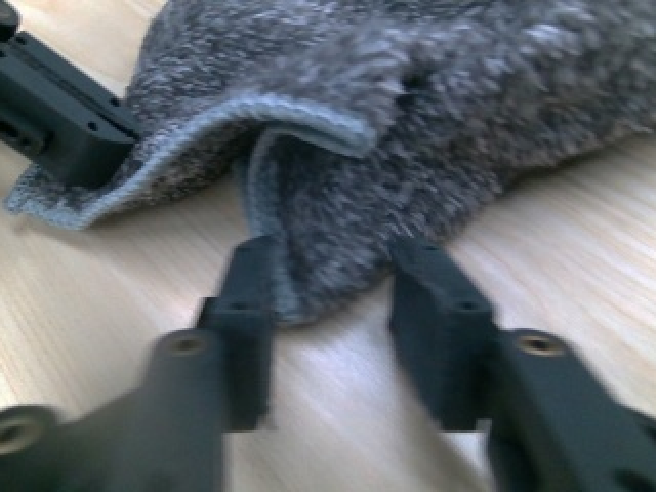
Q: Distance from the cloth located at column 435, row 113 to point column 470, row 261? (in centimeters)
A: About 3.9 cm apart.
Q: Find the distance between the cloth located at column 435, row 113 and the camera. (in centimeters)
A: Around 9.4 cm.
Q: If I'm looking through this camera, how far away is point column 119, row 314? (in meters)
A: 0.117 m or so.
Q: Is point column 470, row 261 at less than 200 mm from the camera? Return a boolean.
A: true
